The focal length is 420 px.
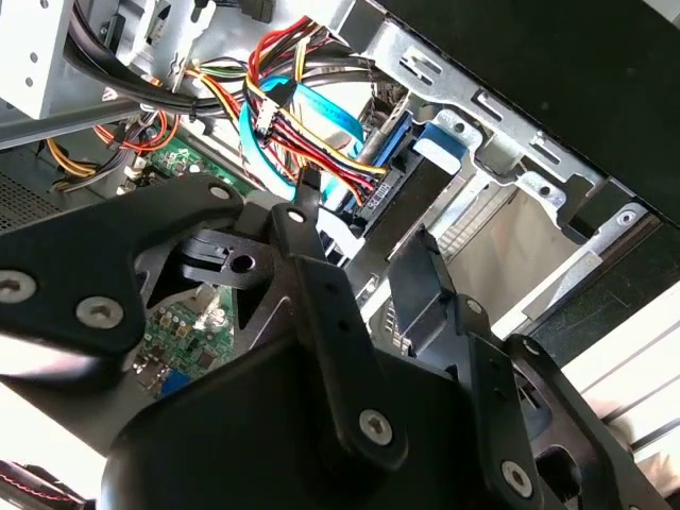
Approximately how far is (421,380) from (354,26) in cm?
10.0

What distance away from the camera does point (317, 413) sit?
0.068 m

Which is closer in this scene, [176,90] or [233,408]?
[233,408]

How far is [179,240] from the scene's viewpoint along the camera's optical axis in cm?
9.2

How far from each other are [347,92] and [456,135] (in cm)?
16.7

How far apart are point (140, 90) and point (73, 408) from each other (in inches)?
8.77

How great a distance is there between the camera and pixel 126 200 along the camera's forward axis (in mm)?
89

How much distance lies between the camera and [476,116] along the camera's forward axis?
0.126m

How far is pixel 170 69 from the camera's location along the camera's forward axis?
248mm

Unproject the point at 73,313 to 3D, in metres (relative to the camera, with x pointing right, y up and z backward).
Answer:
(-0.040, -0.009, -0.062)

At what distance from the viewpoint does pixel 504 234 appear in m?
0.260

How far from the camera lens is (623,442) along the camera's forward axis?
0.370 metres

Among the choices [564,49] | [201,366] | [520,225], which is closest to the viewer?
[564,49]

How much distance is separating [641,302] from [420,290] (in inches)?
2.82

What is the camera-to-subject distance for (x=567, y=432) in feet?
0.328

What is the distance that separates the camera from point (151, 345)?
414 millimetres

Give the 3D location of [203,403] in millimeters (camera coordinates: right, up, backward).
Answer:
(-20, -23, -63)

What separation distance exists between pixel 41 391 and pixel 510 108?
128 millimetres

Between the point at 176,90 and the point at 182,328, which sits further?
the point at 182,328

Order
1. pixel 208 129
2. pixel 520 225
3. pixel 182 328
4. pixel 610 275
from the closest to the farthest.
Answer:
pixel 610 275
pixel 520 225
pixel 208 129
pixel 182 328

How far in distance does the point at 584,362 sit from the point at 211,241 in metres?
0.353

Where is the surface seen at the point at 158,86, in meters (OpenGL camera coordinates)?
(-0.108, 0.100, -0.250)

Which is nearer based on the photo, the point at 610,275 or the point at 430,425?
the point at 430,425
